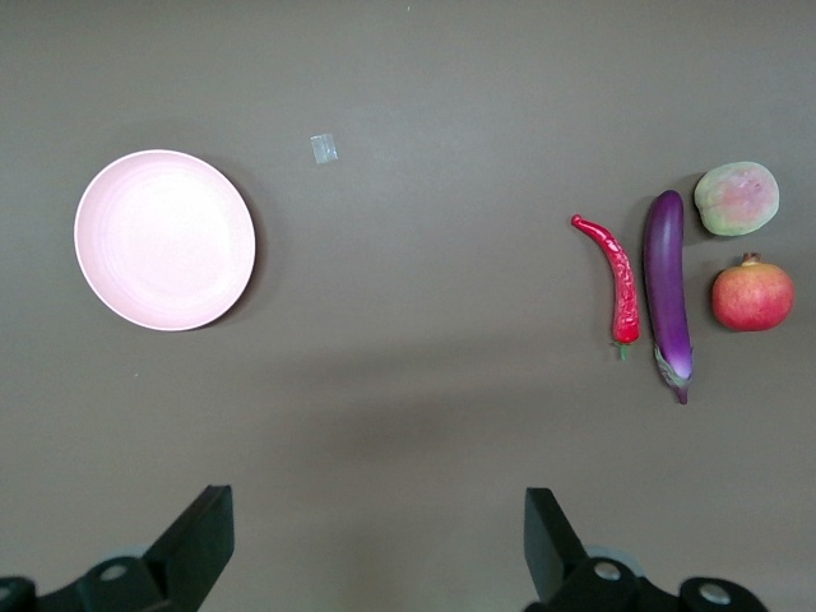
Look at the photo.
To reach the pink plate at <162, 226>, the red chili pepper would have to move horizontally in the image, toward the left.
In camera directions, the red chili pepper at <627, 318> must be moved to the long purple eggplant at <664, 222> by 3.1 cm right, 10.5 cm up and 2.3 cm back.
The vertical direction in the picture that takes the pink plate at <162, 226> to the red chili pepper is down.
